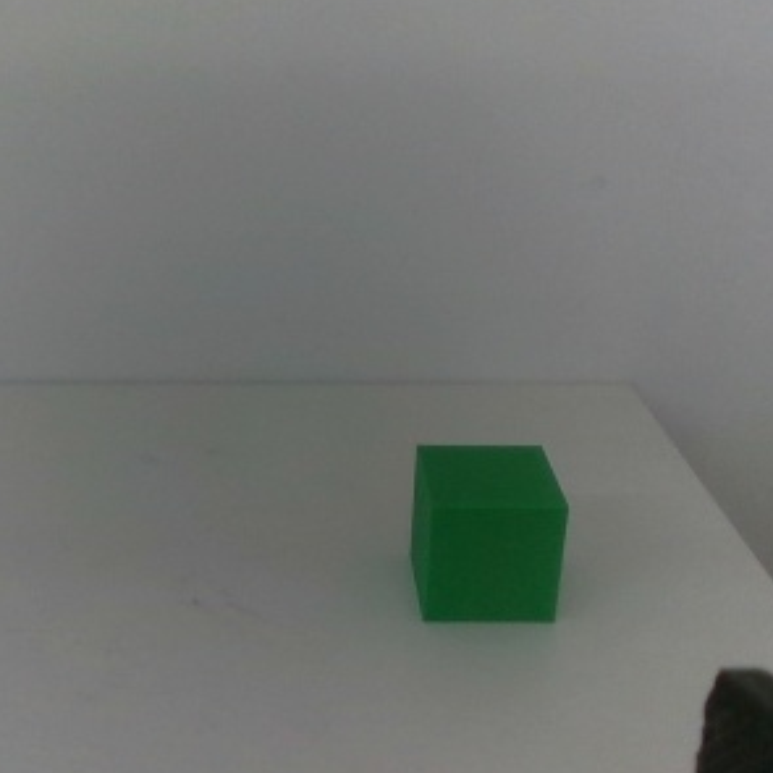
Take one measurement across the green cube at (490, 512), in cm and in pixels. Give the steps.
Physical size ≈ 6.8 cm
Opposite edges: (490, 446), (490, 622)
Size in pixels = 622 - 446 = 176 px
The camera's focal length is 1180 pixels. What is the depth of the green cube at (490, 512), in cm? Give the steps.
Depth = focal length × physical size / size in pixels = 1180 × 6.8 / 176 = 45.6 cm
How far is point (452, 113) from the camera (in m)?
0.612
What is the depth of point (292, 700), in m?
0.406
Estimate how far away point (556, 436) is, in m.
0.603
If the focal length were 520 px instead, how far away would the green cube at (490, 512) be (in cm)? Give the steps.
Depth = focal length × physical size / size in pixels = 520 × 6.8 / 176 = 20.1 cm
